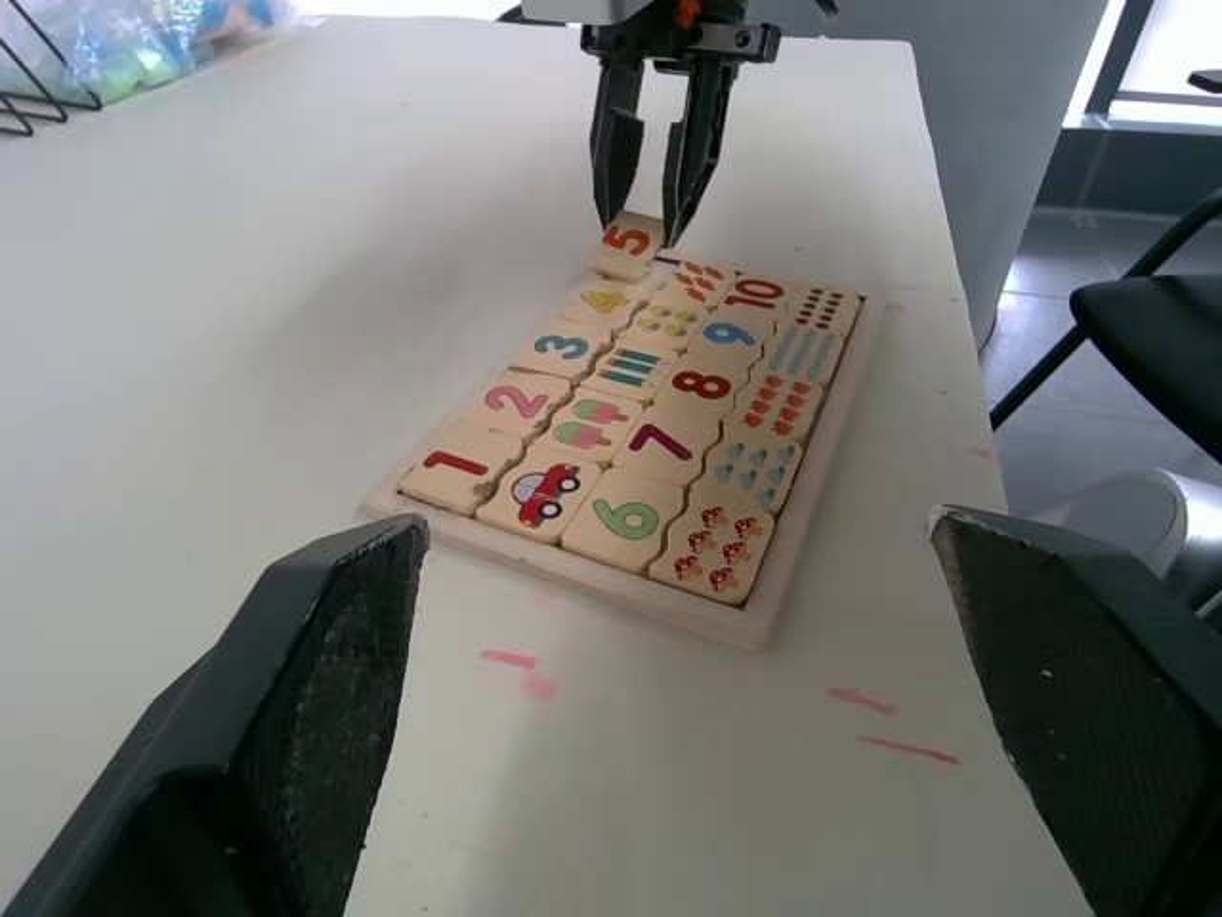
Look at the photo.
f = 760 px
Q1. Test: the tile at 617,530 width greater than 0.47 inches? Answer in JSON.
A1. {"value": true}

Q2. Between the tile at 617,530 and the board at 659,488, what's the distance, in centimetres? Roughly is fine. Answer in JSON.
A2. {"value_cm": 2}

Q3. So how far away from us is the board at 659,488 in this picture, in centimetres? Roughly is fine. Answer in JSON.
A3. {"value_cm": 24}

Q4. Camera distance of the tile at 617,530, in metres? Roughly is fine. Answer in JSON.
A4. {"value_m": 0.22}

